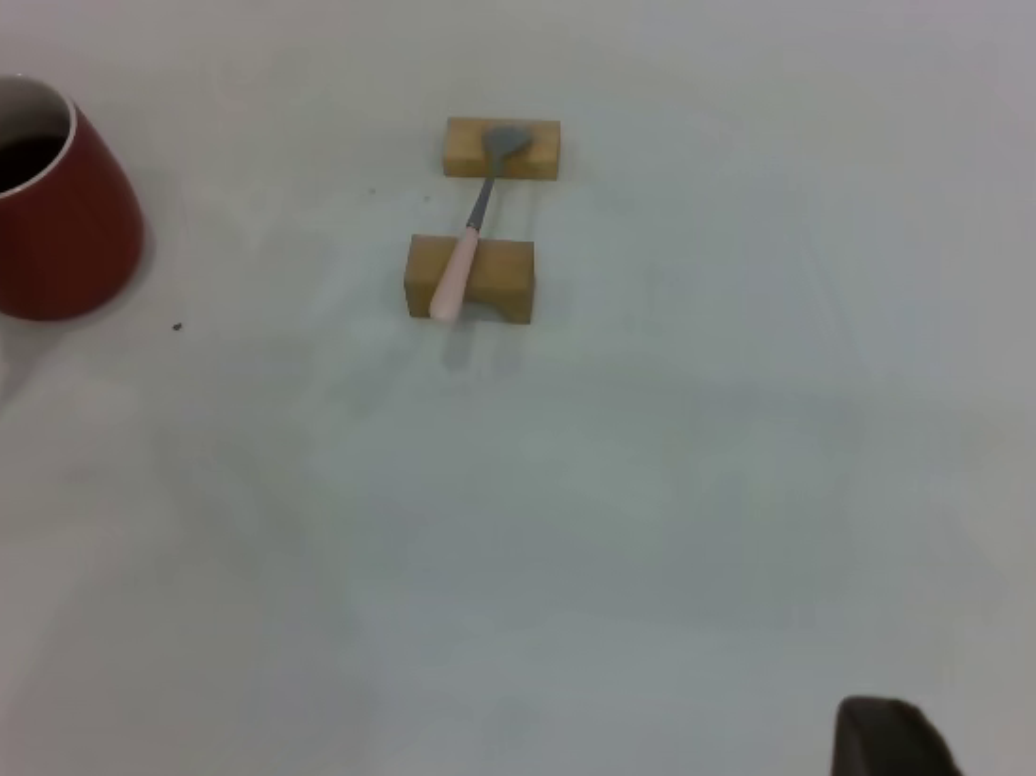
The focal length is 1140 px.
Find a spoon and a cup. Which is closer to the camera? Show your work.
Spoon: at (506, 140), depth ≈ 59.9 cm
Cup: at (40, 221), depth ≈ 51.4 cm
Compare the depths: 51.4 < 59.9
Answer: cup
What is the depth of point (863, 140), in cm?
61.6
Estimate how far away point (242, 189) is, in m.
0.597
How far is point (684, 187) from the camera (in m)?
0.599
